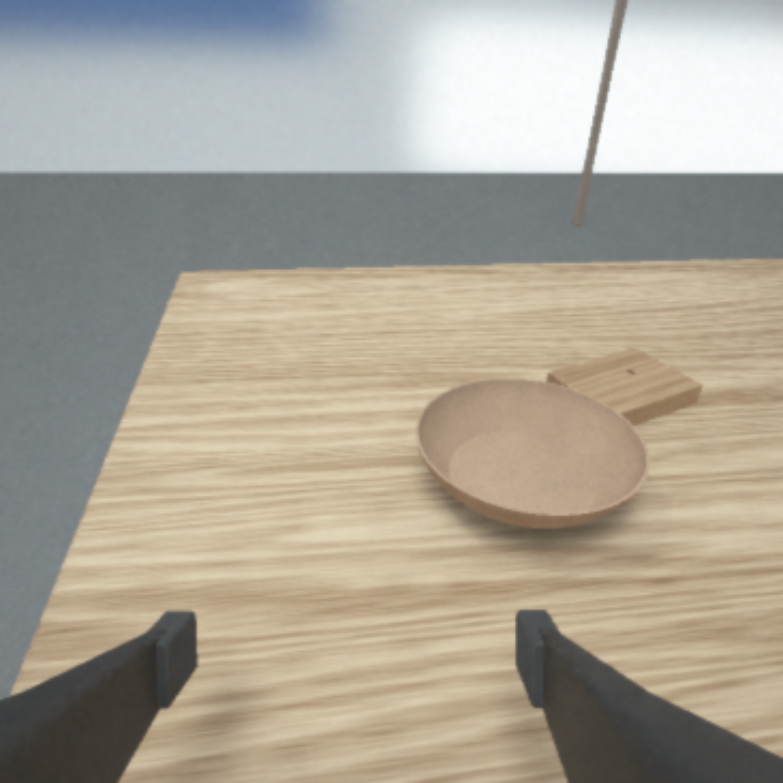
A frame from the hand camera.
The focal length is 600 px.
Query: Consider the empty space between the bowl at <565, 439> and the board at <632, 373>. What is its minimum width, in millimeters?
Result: 19 millimetres
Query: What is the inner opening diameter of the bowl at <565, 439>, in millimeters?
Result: 85 millimetres
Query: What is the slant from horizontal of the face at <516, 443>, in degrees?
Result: 0°
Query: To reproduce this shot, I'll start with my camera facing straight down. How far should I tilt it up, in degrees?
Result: 58°
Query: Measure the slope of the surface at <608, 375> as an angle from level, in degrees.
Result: 0°
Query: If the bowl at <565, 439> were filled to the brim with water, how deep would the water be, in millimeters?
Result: 19 millimetres
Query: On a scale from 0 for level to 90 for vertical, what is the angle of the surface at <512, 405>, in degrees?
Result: 52°
